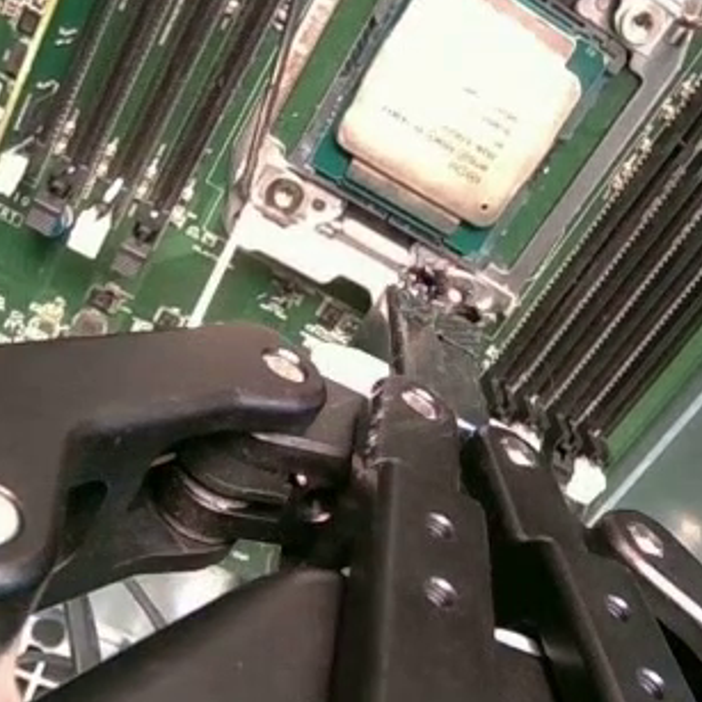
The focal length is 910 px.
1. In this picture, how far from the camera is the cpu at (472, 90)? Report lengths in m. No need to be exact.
Close to 0.19 m.
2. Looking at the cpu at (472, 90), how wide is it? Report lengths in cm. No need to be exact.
4 cm wide.
